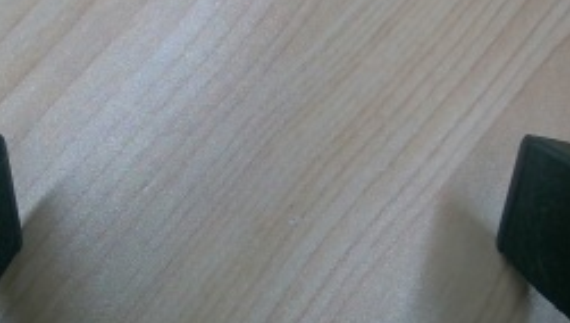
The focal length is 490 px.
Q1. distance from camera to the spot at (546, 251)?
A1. Approximately 0.081 metres.

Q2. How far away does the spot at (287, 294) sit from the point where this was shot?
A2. The spot at (287, 294) sits about 0.092 metres away.

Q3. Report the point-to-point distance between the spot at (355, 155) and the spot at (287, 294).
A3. Approximately 0.032 metres.

